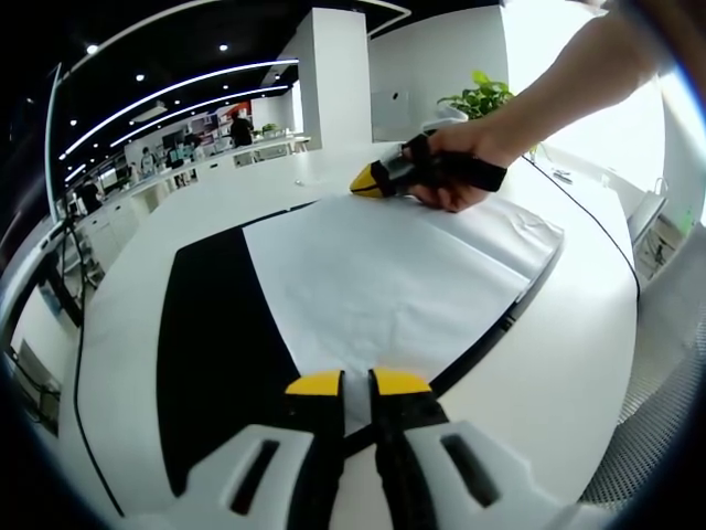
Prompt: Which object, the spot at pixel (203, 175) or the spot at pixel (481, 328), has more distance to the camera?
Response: The spot at pixel (203, 175)

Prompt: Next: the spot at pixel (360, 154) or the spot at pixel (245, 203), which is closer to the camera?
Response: The spot at pixel (245, 203)

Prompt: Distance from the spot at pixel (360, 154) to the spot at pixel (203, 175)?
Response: 182.1 centimetres

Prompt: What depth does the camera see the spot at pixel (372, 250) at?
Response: 22.2 centimetres

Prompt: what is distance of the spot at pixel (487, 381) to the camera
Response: 10.9 centimetres

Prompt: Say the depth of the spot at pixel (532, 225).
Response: 23.7 centimetres

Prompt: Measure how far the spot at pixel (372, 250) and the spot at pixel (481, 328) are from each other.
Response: 12.4 centimetres

